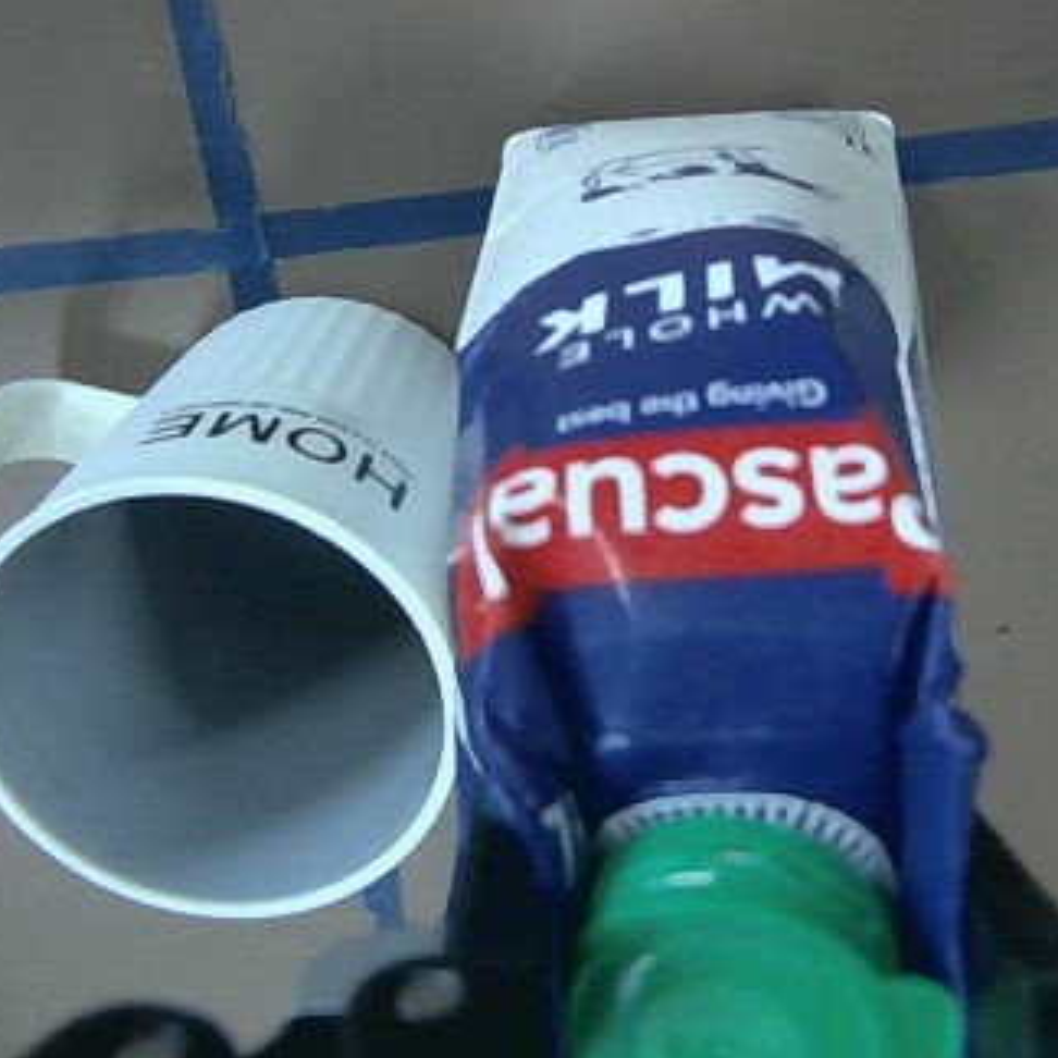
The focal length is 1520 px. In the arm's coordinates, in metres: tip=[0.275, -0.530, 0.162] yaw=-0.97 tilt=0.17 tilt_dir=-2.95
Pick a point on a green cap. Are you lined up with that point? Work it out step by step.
Green cap: at (739, 945)
Going straight down, the gripper lands at: (719, 374)
Error right in the picture ≈ 0.002 m
Error up in the picture ≈ 0.015 m, after correcting for the viewing angle (in raw pixels, the point is below the landing spot)
Picture right, in the arm's axes = (cos(yaw), sin(yaw)) = (cos(-0.97), sin(-0.97)) = (0.565, -0.825)
Picture up, in the arm's axes = (-sin(yaw), cos(yaw)) = (0.825, 0.565)
Move = error right × picture right + error up × picture up = 0.002 × (0.565, -0.825) + 0.015 × (0.825, 0.565) = (0.014, 0.007) m
Goal = tip + move = (0.275, -0.530) + (0.014, 0.007) = (0.289, -0.523) m
Distance to move = √(0.014² + 0.007²) = 0.016 m
Lined up (within 0.02 m)? 0.016 < 0.02, so yes
